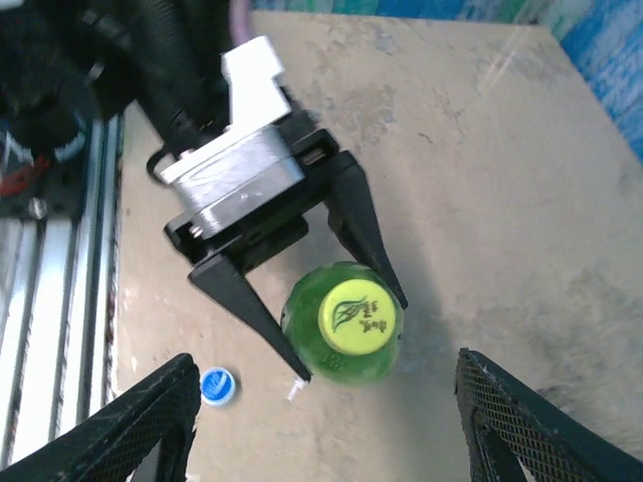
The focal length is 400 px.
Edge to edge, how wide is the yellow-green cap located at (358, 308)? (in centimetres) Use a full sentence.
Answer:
The physical width of the yellow-green cap located at (358, 308) comes out to 3.0 centimetres.
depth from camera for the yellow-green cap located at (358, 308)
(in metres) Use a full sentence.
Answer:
The range from the camera to the yellow-green cap located at (358, 308) is 0.154 metres.
